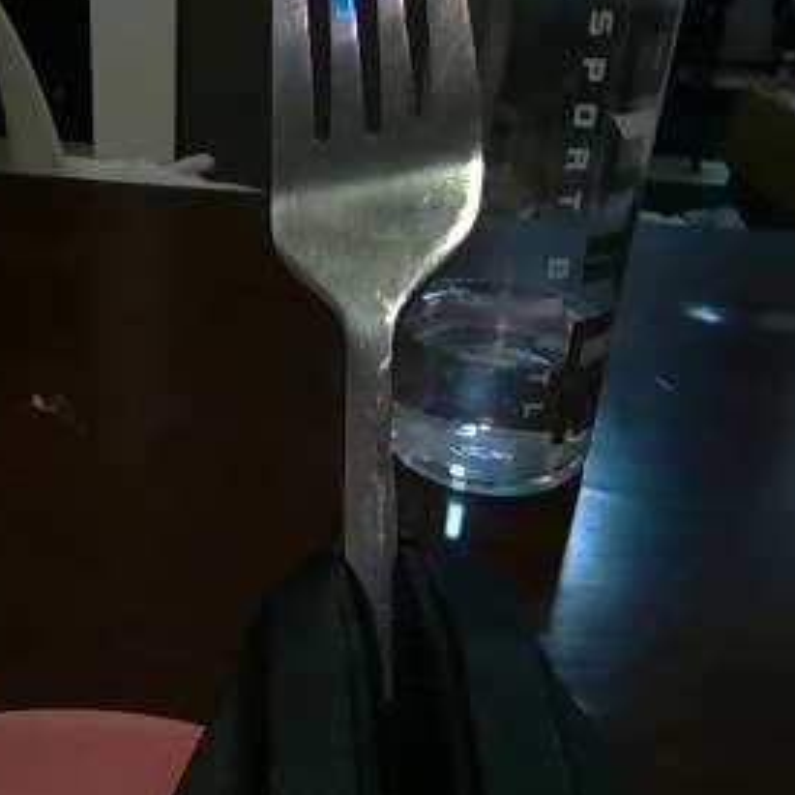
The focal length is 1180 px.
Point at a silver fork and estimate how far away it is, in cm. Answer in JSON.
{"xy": [369, 207], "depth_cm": 12.3}
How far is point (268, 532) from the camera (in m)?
0.377
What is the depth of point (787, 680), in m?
0.321
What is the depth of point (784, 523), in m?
0.380
